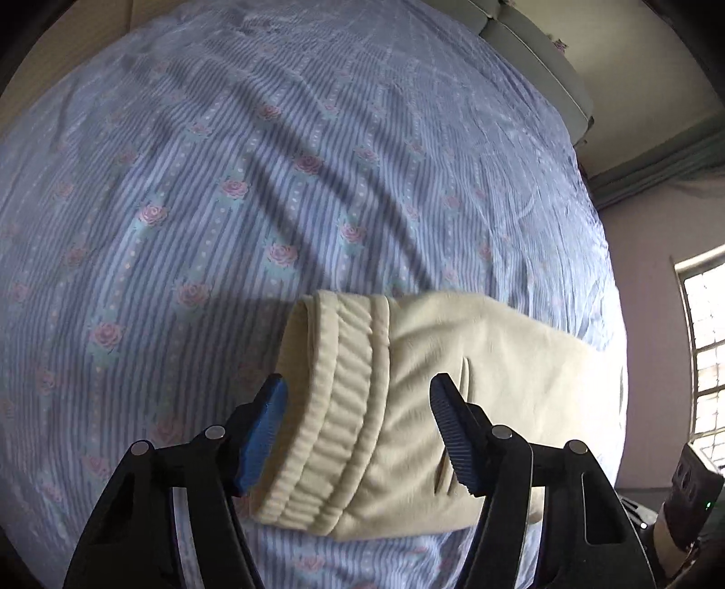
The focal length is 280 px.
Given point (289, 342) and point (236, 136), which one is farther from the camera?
point (236, 136)

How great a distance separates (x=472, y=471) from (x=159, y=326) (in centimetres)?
17.2

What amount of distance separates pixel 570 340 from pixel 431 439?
332mm

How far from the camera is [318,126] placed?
0.215 meters

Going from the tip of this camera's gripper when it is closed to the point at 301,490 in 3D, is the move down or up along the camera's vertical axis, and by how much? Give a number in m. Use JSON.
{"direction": "down", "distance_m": 0.060}

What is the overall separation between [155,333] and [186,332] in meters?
0.021

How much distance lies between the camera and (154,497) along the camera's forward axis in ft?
0.154

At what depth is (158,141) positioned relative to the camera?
0.490ft

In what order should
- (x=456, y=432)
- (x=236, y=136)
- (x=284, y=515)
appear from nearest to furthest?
(x=456, y=432)
(x=284, y=515)
(x=236, y=136)

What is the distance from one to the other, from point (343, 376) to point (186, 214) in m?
0.147

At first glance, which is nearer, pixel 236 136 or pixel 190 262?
pixel 190 262

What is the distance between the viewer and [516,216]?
339 mm

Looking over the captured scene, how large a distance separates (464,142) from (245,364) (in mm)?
387

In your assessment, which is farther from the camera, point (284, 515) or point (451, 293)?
point (451, 293)

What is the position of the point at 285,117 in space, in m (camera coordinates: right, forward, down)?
(-0.066, 0.201, -0.170)

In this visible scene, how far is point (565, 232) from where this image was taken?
453mm

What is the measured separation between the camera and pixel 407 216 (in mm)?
235

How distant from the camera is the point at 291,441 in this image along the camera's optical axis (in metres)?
0.119

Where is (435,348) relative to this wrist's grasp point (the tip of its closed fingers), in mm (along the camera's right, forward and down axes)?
(48, 37, -9)

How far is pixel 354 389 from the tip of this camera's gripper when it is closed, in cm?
0.9

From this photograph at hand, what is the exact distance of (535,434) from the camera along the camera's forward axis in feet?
0.848

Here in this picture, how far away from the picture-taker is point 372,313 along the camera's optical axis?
0.158 m

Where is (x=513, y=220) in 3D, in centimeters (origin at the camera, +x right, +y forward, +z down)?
(21.4, 33.0, -12.0)

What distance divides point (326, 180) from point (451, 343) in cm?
15.7

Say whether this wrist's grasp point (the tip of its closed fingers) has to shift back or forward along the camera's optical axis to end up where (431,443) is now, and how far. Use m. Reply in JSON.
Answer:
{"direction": "forward", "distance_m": 0.028}

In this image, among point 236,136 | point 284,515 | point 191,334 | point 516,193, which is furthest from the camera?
point 516,193

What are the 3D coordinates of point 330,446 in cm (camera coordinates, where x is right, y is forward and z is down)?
(-1.4, 12.6, 7.0)
